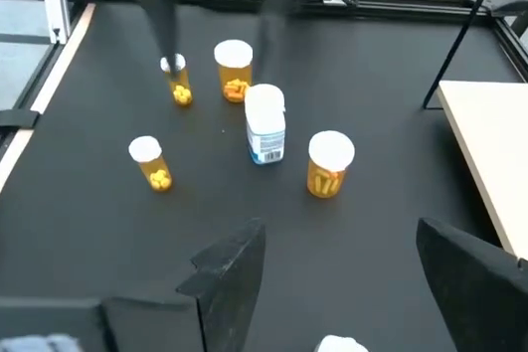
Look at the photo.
What vertical direction in the picture is the white cap @ (232,52) from the white bottle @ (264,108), up or down? up
Relative to the photo, should the white cap @ (232,52) be pushed down or up so it arrives at the barcode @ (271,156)? down
Is the white bottle too wide to fit in a gripper that opens to 0.02 m? Write 1 for yes and 0 for no. 1
Is the white cap @ (232,52) less broad than 0.03 m? Write 1 for yes and 0 for no. 0
